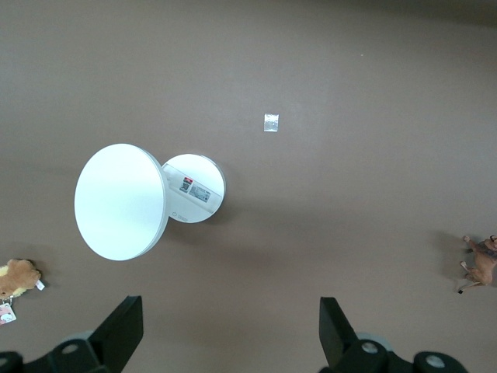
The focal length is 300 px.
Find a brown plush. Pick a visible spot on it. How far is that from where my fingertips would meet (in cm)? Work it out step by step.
Where the fingertips would meet: at (232, 303), depth ≈ 16.4 cm
Brown plush: at (19, 276), depth ≈ 53.1 cm
Ahead = object depth − fingertip depth = 53.1 − 16.4 = 36.7 cm
Right of the fingertips ≈ -40.1 cm
Down from the fingertips ≈ 9.1 cm
Distance = √(ahead² + right² + down²) = √(36.7² + (-40.1)² + 9.1²) = 55.1 cm
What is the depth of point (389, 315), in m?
0.575
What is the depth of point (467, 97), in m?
0.525
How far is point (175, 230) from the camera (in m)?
0.550
